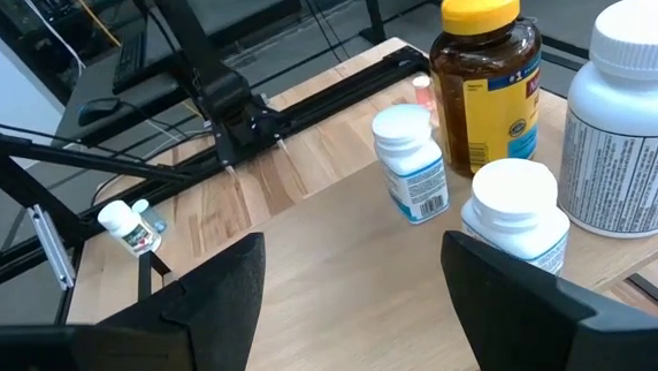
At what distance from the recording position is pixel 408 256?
0.904 ft

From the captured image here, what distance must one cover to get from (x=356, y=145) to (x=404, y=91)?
0.160m

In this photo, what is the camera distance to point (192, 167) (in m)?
0.714

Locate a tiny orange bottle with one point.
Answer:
(422,88)

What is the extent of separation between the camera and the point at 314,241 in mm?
314

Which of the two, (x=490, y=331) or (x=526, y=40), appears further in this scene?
(x=526, y=40)

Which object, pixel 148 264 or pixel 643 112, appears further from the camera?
pixel 148 264

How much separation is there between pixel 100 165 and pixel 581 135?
0.691 meters

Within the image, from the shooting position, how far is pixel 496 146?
0.890 feet

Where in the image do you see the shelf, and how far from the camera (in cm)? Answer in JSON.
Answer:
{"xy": [353, 240], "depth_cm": 30.2}

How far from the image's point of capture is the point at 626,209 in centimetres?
21.3

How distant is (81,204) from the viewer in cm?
81.0

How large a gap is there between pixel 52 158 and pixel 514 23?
2.240 ft

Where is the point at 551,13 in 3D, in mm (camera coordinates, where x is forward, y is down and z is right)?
(2365, -1098, 1420)

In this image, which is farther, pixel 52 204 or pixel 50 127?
pixel 50 127

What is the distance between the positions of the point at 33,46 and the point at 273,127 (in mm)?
3680

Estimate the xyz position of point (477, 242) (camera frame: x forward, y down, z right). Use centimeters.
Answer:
(9.7, 1.5, 3.9)

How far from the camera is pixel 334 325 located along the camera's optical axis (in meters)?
0.256

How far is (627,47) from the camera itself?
0.541ft
